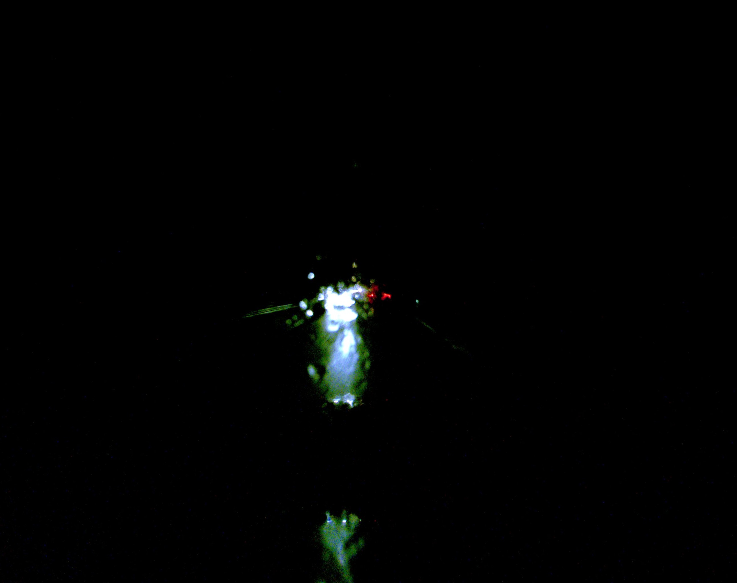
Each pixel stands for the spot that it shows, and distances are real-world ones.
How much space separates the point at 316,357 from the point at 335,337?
2246 mm

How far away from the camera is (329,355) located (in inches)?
255

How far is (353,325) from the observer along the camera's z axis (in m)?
11.8

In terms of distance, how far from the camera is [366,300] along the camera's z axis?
3120cm

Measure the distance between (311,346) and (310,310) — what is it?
15.7 meters

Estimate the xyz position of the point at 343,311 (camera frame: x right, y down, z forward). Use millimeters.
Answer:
(-2777, 2016, 25637)

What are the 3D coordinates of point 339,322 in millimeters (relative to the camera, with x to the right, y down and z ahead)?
(-1538, 1446, 12254)

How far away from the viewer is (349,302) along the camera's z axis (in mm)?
25847

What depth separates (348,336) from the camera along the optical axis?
348 inches

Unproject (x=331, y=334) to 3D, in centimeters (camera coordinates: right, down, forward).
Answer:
(-147, 151, 954)

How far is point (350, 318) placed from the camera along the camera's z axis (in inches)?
560

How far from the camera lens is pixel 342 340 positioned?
799 centimetres

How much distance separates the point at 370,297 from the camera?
103 feet

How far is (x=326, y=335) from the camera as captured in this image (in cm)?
921
